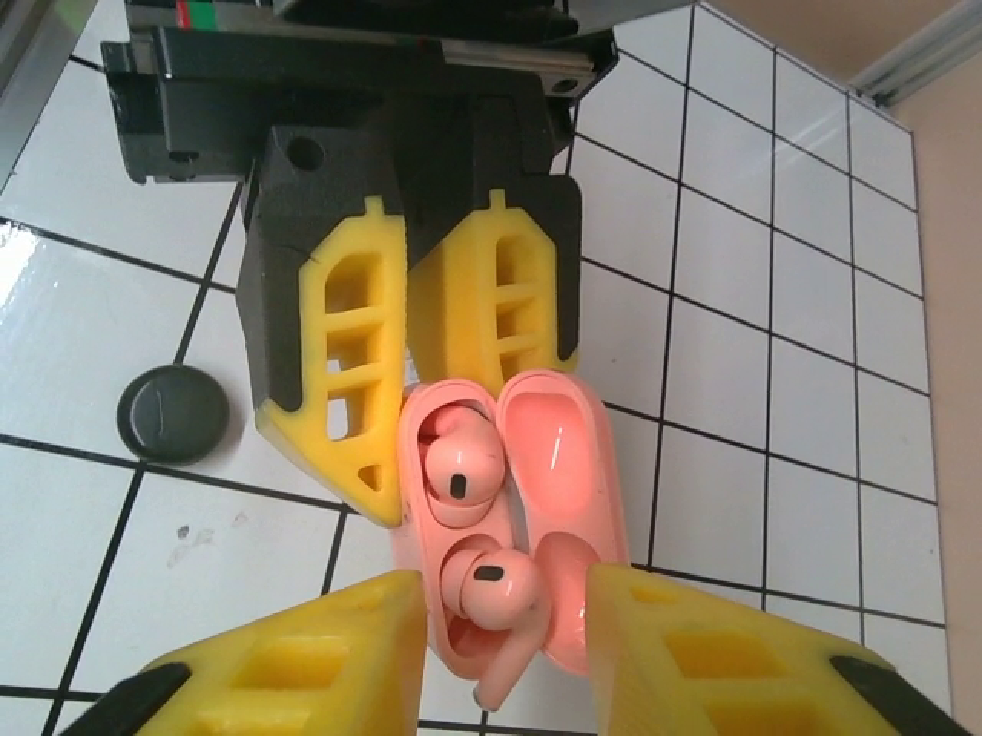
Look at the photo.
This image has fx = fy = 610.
If both sat the same distance from one lamp, which of the black round disc or the salmon-pink earbud at (465, 456) would cast the larger shadow? -> the black round disc
If the black round disc were shoved sideways into the salmon-pink earbud at (465, 456), which side of the black round disc would take the hit, right or left, as the camera sees it? -> right
Project the centers of the salmon-pink earbud at (465, 456) and the black round disc onto the image's horizontal axis. Which end of the resulting interval, right or left, comes from the black round disc? -> left
If you moved each item into the custom-cut foam slot meant for the other, which would refuse to go in, the black round disc or the salmon-pink earbud at (465, 456)? -> the black round disc
With only the camera's flash as light, would the black round disc receive more flash light than the salmon-pink earbud at (465, 456)? -> no
